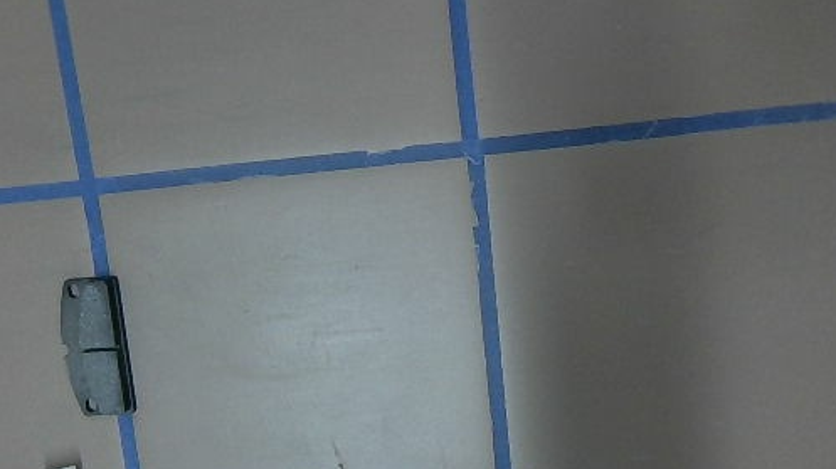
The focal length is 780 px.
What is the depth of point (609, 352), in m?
0.47
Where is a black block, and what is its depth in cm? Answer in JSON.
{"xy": [98, 347], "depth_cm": 49.0}
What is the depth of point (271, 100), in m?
0.47
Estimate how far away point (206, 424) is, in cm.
50.1
